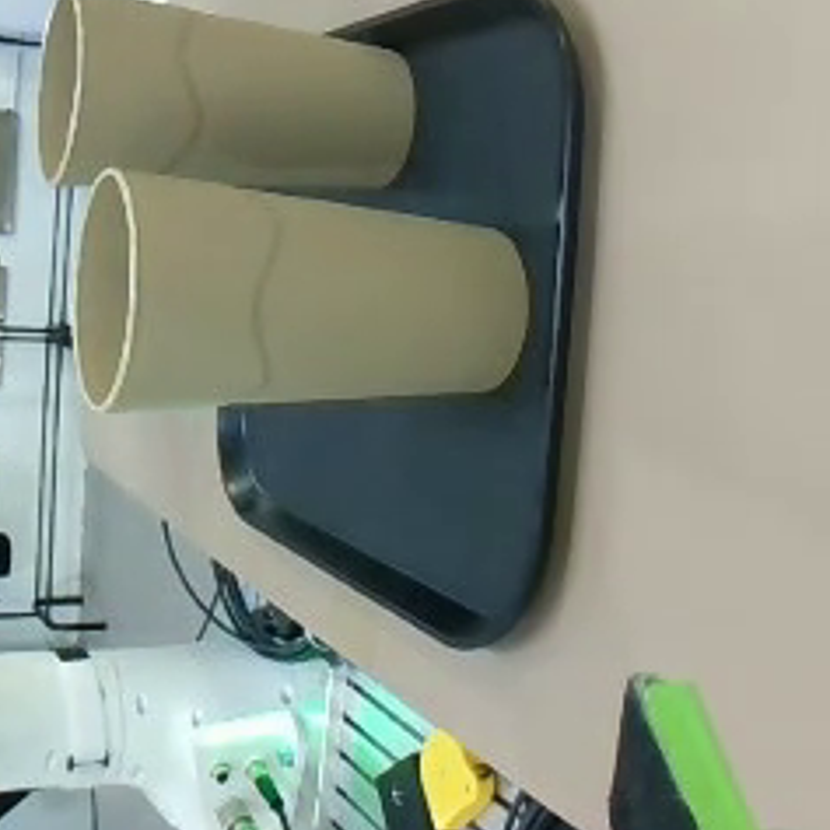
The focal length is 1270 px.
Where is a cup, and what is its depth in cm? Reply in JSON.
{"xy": [152, 85], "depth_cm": 50.3}
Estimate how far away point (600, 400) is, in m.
0.433
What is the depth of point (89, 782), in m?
0.964
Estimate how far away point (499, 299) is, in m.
0.471
